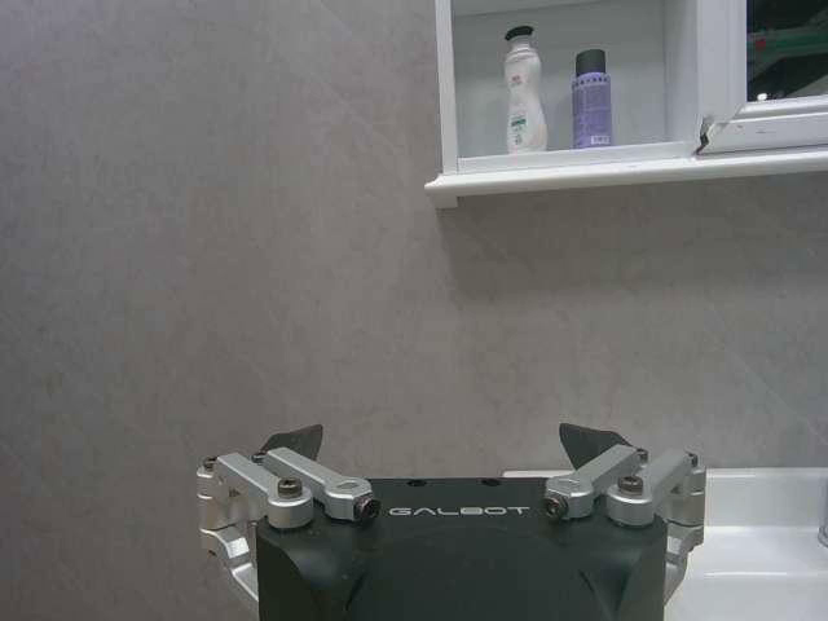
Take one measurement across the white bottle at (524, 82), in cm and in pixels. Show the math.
Physical span ≈ 14.2 cm
Edges: (523, 26), (527, 150)
Span in pixels = √((527 - 523)² + (150 - 26)²) = 124 px
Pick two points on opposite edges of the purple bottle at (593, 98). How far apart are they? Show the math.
Physical span ≈ 4.1 cm
Edges: (574, 99), (610, 98)
Span in pixels = √((610 - 574)² + (99 - 98)²) = 36 px
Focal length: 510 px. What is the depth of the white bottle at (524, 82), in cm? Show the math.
Distance from the camera = focal length × physical span / span in pixels = 510 × 14.2 / 124 = 58.4 cm
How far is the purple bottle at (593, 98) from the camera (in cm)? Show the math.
Distance from the camera = focal length × physical span / span in pixels = 510 × 4.1 / 36 = 58.1 cm
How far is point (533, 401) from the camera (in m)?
0.690
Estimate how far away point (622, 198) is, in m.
0.653
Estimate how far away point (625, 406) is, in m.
0.675
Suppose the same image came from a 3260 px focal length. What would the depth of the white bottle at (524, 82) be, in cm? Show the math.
Distance from the camera = focal length × physical span / span in pixels = 3260 × 14.2 / 124 = 373.3 cm
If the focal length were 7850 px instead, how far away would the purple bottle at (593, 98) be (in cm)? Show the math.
Distance from the camera = focal length × physical span / span in pixels = 7850 × 4.1 / 36 = 894.0 cm
